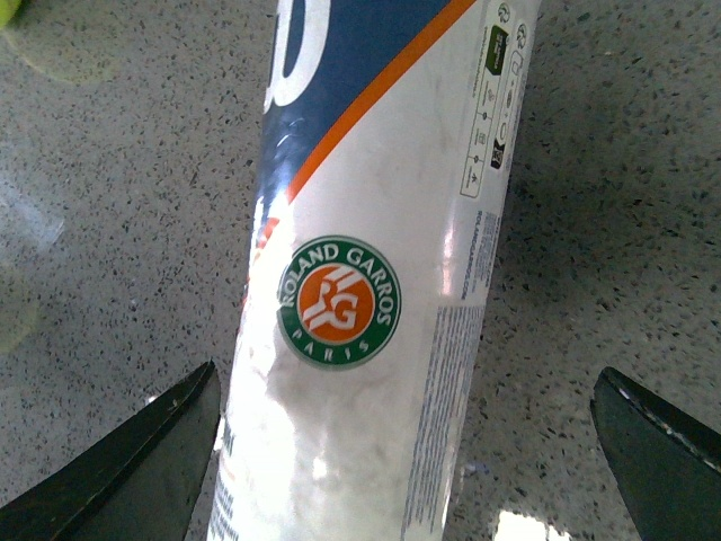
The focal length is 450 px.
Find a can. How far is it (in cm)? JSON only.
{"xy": [394, 98], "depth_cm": 9.1}
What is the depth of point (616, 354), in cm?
14.7
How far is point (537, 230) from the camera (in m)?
0.156
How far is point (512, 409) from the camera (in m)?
0.158
